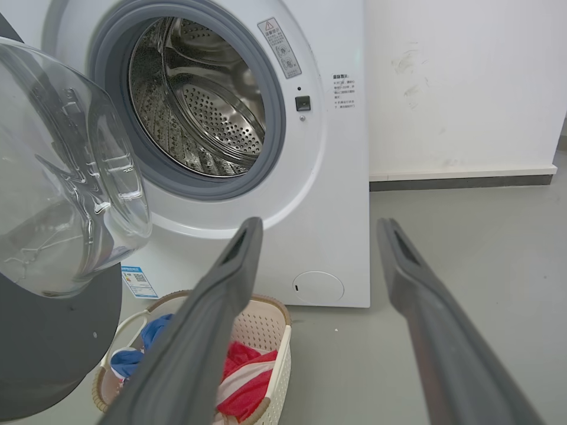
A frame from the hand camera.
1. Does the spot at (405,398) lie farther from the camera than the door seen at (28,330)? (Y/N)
Y
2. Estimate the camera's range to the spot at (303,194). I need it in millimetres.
519 millimetres
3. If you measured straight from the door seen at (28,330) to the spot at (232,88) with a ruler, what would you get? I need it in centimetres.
73.0 centimetres
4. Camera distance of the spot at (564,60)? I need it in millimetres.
755 millimetres
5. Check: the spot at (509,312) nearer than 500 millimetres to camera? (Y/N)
N
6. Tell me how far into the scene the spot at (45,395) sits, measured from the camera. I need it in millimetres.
271 millimetres
